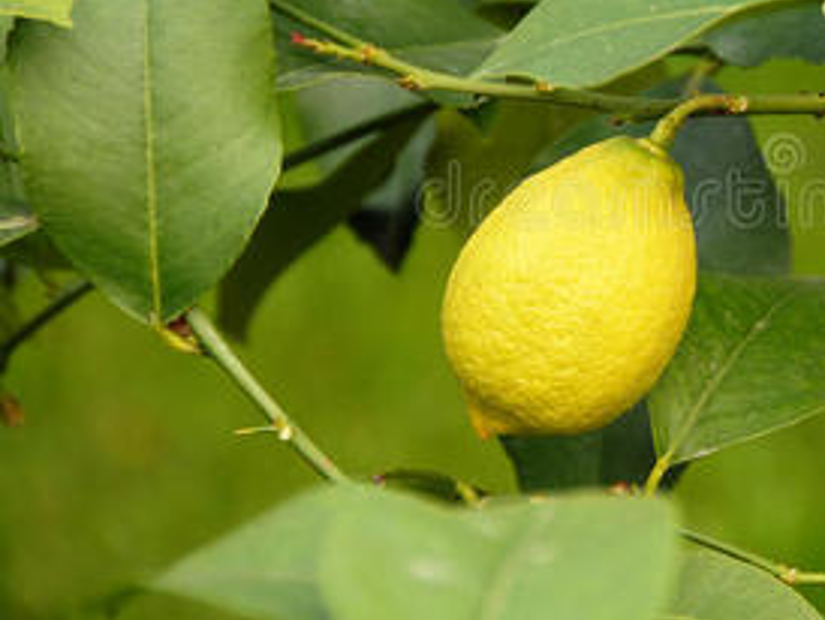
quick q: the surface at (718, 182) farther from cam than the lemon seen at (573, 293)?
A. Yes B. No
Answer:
A.
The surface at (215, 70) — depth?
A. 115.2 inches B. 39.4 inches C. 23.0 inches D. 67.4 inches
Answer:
C.
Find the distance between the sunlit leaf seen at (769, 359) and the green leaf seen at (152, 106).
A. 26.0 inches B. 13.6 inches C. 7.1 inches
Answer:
C.
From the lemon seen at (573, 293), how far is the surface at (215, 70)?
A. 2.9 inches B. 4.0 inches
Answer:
B.
